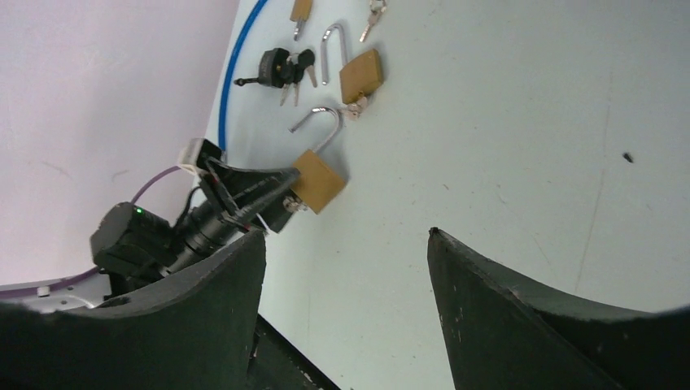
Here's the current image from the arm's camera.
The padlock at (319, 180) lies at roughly 41.7 cm from the camera.
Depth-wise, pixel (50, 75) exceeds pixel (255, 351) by 9.0 cm.
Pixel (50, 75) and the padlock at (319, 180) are 51.9 cm apart.
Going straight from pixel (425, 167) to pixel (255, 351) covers 34.9 cm.
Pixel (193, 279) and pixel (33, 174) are 70.8 cm apart.
